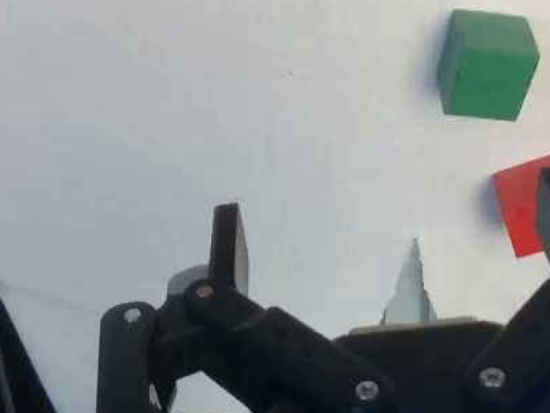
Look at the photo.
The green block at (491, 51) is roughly 6.1 centimetres across.
